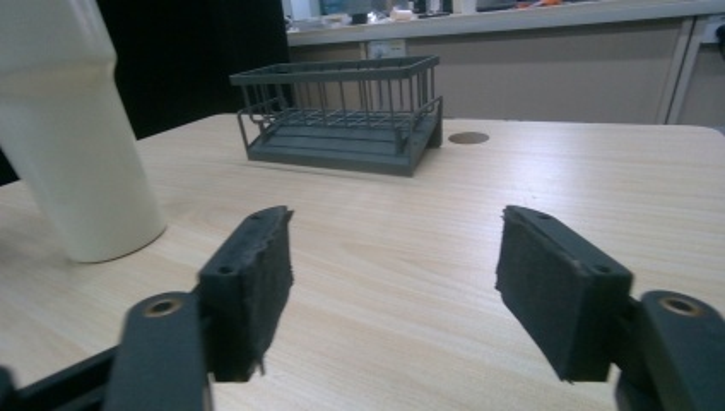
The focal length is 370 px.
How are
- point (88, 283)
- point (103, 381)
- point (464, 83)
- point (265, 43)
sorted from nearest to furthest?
point (103, 381) → point (88, 283) → point (265, 43) → point (464, 83)

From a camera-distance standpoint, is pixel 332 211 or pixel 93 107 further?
pixel 332 211

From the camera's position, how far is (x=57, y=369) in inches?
7.98

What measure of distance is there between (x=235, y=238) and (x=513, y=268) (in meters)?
0.068

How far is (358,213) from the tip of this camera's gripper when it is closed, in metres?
0.213

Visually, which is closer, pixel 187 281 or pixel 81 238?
pixel 187 281

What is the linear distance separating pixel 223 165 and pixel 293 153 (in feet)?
0.326

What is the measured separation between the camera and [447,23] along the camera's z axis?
5.121 feet

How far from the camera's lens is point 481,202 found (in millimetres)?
320

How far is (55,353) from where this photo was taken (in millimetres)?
213

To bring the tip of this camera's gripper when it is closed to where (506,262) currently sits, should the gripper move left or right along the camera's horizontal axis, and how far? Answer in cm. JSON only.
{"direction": "right", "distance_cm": 3.0}

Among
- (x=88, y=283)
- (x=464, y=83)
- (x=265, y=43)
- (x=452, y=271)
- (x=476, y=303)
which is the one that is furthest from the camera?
(x=464, y=83)

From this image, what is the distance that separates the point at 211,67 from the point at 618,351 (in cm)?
133.0

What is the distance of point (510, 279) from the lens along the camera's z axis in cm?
9.6

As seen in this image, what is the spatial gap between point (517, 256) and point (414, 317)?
12.9 cm

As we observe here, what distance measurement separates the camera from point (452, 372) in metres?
0.177

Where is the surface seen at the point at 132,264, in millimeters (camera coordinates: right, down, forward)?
(-180, 46, 289)

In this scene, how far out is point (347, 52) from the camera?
176.4 cm

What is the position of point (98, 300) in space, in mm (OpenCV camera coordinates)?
(-181, 65, 253)

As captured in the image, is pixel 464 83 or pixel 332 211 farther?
pixel 464 83

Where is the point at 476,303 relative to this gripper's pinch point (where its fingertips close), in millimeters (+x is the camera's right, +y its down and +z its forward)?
(57, 51, 102)

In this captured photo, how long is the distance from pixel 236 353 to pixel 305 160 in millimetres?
378

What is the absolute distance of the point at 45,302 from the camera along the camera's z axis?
0.841 ft

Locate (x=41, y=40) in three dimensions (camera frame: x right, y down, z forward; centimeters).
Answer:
(-19.7, -10.2, 22.8)

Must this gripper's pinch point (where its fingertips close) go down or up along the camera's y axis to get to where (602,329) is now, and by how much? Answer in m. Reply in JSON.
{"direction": "down", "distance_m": 0.017}

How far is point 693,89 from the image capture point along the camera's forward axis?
129.4 centimetres

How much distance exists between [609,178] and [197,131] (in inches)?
24.00
